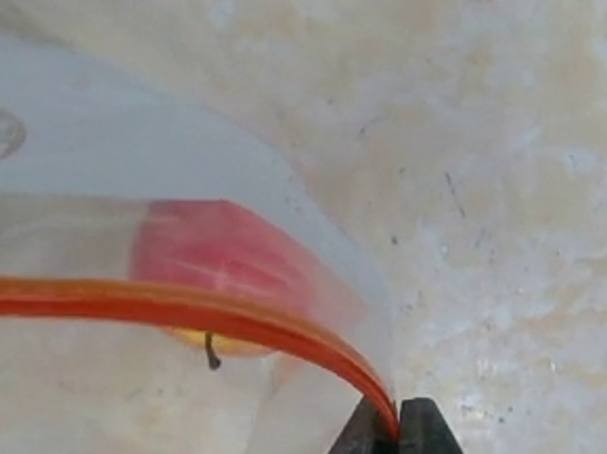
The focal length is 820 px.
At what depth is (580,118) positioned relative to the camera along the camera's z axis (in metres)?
0.419

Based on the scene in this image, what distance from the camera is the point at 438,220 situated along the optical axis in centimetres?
41.5

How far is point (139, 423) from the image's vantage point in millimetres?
406

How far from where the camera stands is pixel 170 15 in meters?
0.415

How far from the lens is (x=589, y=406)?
413mm

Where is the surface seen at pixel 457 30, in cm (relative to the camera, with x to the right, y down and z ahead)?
(7.9, -10.0, 41.9)

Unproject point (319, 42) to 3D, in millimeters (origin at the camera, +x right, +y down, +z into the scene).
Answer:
(9, -90, 417)

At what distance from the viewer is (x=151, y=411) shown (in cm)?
40.7

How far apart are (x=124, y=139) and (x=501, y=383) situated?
223 millimetres

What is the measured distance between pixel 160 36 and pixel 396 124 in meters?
0.121

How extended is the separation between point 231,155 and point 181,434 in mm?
139

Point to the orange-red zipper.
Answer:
(65, 298)

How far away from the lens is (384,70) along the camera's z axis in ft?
1.368

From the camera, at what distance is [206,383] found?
16.07 inches

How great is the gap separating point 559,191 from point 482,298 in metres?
0.069
